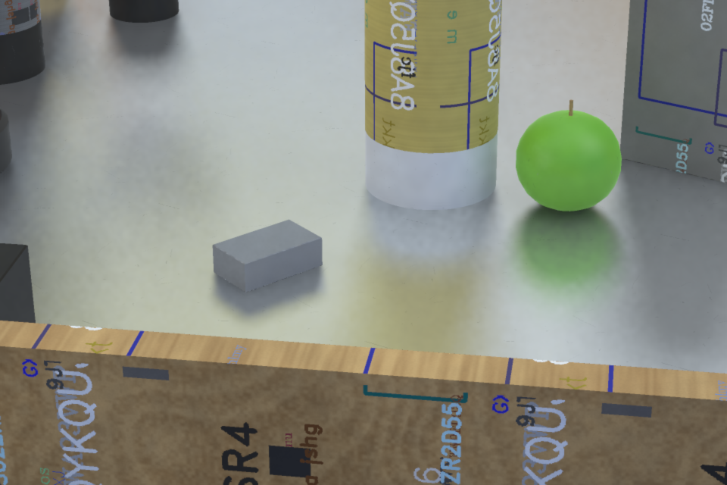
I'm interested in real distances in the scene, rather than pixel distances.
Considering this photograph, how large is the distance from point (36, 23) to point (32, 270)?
353 millimetres

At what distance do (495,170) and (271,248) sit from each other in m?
0.192

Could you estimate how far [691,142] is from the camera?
1136 millimetres

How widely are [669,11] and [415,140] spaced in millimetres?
192

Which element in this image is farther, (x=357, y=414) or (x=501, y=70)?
(x=501, y=70)

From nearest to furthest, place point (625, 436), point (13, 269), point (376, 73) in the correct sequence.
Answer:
point (625, 436), point (13, 269), point (376, 73)

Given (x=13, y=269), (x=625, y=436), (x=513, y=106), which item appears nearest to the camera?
(x=625, y=436)

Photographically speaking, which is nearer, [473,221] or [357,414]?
[357,414]

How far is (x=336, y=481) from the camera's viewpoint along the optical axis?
0.661 meters

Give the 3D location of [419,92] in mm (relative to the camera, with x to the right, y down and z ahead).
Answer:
(35, -95, 1063)

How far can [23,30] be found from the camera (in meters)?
1.303

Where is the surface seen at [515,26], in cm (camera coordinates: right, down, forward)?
(12.8, -18.2, 142.9)

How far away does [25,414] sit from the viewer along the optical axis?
2.199ft

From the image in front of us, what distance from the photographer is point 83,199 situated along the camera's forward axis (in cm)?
111.5

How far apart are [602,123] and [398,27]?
0.477ft

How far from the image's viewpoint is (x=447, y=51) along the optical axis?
105.1cm

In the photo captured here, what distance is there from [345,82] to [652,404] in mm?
720

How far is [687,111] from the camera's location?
1.130 m

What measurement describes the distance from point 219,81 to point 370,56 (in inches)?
10.35

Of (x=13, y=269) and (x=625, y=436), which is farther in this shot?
(x=13, y=269)

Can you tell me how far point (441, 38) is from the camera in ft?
3.433

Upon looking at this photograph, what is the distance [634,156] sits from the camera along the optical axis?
1.165 m

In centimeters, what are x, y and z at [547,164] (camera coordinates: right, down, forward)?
(11.5, -4.9, 106.1)
